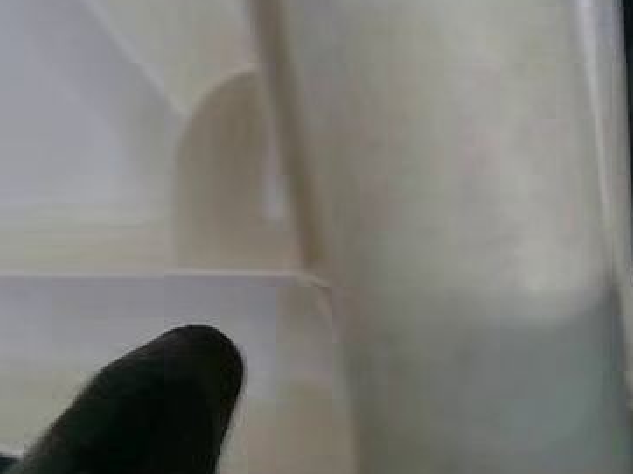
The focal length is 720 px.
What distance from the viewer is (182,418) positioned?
85mm

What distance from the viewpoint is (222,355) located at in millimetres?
101

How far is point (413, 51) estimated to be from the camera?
70mm

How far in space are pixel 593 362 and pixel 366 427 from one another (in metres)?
0.028

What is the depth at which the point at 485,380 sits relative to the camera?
0.074 metres

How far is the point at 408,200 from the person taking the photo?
7.3 centimetres

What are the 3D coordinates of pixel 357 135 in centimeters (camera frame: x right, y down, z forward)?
(0.4, -1.0, 7.4)

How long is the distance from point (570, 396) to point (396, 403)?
0.063 feet

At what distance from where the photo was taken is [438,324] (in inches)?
2.92

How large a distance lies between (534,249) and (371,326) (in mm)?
20

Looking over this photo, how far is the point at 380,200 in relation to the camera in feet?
0.245

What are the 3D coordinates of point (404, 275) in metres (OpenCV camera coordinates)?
(0.009, 0.004, 0.075)

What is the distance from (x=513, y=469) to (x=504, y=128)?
37 millimetres

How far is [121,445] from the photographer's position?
0.238ft

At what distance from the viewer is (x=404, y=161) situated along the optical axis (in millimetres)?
72

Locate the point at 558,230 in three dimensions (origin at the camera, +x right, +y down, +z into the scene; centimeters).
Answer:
(2.6, -0.1, 7.4)

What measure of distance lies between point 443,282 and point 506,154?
0.048 feet
